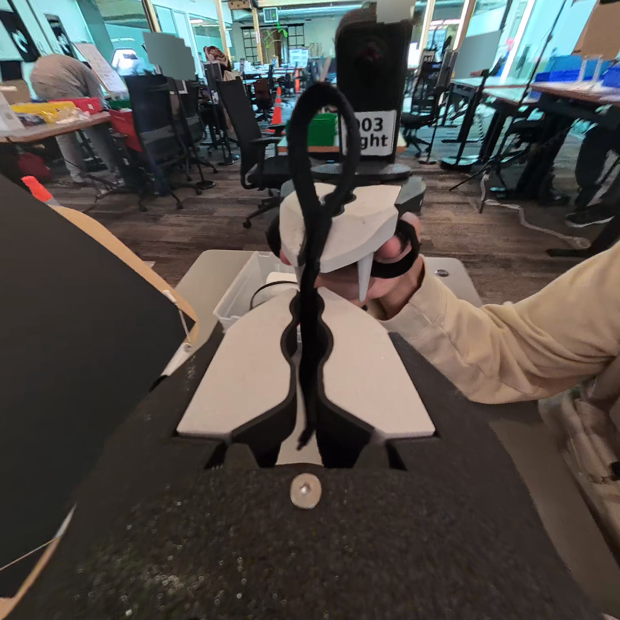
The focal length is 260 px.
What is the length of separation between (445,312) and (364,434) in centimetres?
30.3

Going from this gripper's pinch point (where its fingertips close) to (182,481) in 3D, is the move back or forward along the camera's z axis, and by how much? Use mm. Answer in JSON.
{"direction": "back", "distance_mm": 93}

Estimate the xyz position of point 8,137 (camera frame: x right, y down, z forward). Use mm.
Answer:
(-1975, -1133, 1704)

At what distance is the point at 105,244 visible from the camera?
33.3 centimetres

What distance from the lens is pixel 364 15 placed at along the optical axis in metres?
0.146

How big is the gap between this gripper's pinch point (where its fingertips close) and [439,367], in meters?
0.292

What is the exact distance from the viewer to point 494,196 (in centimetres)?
267.9

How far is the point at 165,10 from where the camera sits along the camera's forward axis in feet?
15.768

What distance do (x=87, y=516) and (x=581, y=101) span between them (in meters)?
2.892

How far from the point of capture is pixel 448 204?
258.6cm

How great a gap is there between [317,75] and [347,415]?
19.725 feet

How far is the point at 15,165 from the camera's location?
8.734 ft

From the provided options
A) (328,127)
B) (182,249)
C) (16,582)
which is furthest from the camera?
(182,249)

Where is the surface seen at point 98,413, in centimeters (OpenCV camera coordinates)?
(-21.7, 10.6, 26.6)

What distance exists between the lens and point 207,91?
11.707 feet

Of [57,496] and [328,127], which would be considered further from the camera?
[328,127]

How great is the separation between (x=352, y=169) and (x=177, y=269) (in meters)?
2.089

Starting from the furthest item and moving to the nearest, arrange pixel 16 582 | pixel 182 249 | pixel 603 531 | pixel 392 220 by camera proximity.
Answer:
1. pixel 182 249
2. pixel 603 531
3. pixel 16 582
4. pixel 392 220

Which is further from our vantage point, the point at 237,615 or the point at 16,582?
the point at 16,582

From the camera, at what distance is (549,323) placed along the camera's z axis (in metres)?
0.354

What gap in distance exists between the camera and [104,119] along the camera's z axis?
222.9 cm

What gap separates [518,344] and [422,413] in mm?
415

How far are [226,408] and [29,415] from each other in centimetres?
28.2

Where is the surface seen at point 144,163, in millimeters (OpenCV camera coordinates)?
(-1640, -1451, 2572)

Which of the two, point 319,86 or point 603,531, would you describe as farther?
point 603,531

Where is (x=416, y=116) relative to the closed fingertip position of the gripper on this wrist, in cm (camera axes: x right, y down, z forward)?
(144.2, -260.8, 336.9)

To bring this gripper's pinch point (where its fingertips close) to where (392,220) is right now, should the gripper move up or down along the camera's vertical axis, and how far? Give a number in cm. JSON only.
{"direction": "up", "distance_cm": 3.5}
